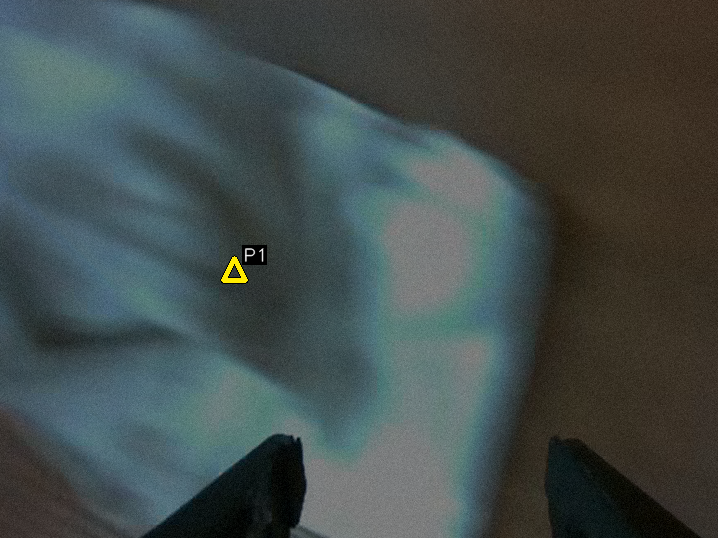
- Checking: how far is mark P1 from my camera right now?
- around 210 mm
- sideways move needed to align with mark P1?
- left: 75 mm
